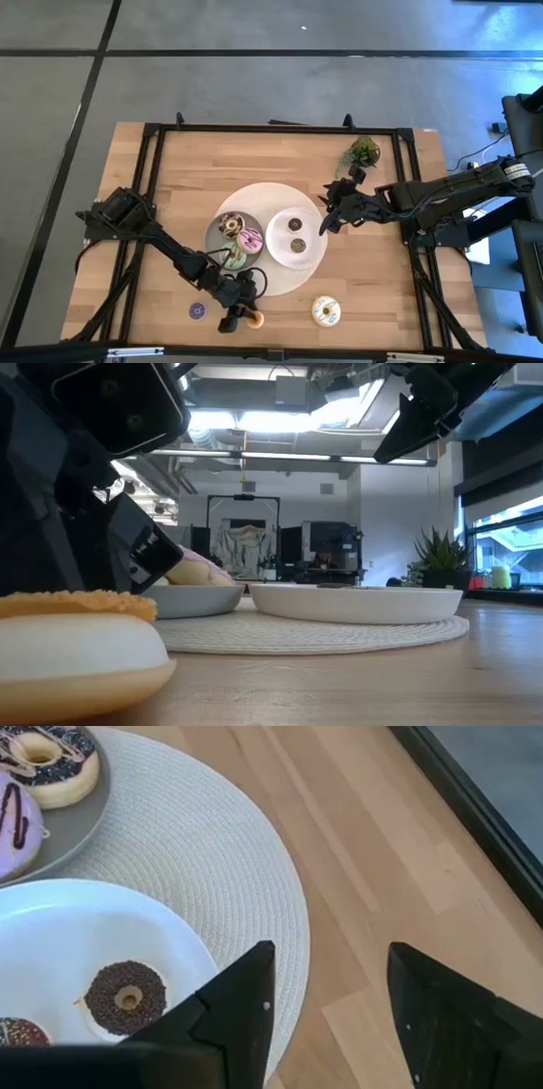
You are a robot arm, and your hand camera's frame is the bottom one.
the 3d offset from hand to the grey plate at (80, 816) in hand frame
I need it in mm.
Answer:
Left by 174 millimetres, up by 2 millimetres, forward by 218 millimetres
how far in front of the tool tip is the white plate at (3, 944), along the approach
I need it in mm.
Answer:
135 millimetres
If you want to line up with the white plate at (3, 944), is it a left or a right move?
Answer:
Left
